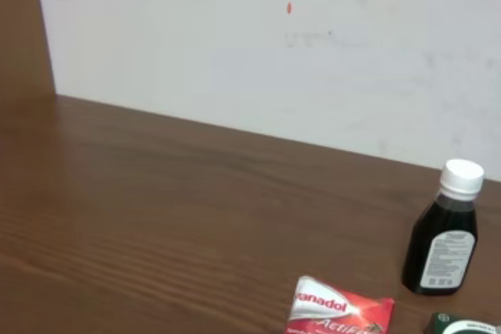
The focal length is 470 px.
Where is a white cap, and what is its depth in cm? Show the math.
Location: (462, 173)
Endpoints: (441, 179), (483, 179)
Apparent size = 483 − 441 = 42 px
True size ≈ 2.9 cm
Depth = focal length × true size ÷ apparent size = 470 × 2.9 ÷ 42 = 32.5 cm
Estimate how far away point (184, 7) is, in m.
0.590
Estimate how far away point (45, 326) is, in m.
0.319
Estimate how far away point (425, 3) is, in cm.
51.7
